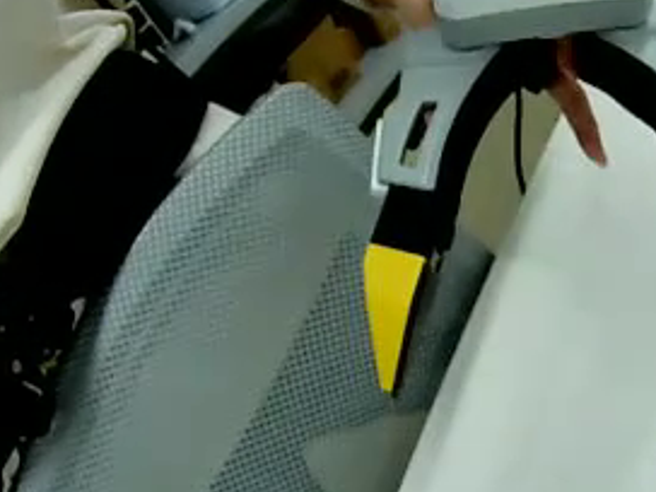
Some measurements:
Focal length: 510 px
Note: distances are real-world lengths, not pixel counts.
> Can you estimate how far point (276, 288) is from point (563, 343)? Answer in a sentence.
The estimated distance from point (276, 288) to point (563, 343) is 153 millimeters.
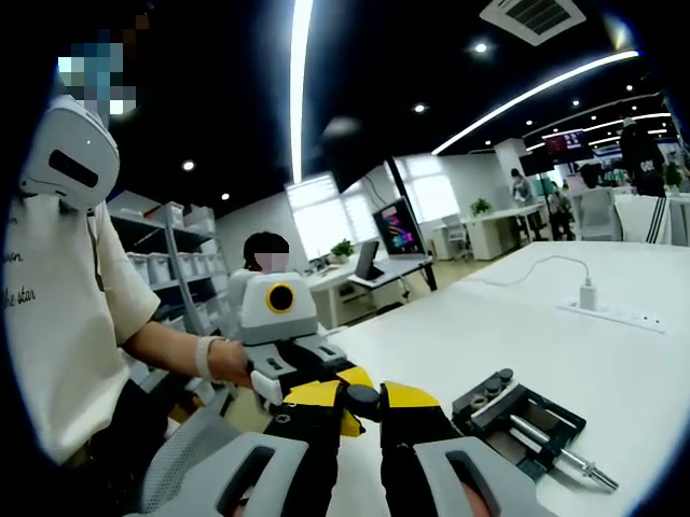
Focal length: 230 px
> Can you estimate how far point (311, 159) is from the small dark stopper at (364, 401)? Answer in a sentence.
The estimated distance from point (311, 159) to the small dark stopper at (364, 401) is 4610 millimeters.
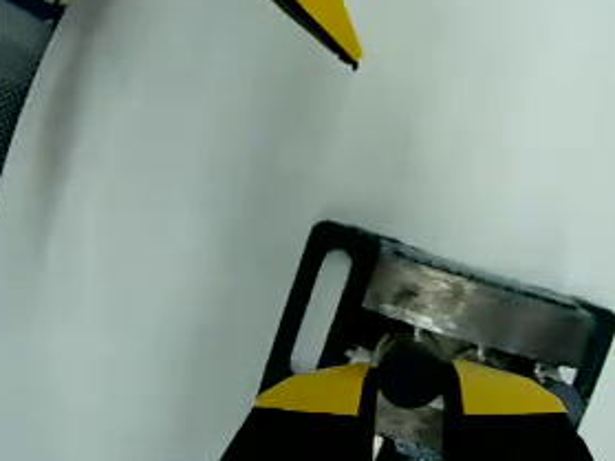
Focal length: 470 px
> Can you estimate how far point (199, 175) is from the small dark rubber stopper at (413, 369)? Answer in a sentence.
The estimated distance from point (199, 175) to the small dark rubber stopper at (413, 369) is 127 millimeters.
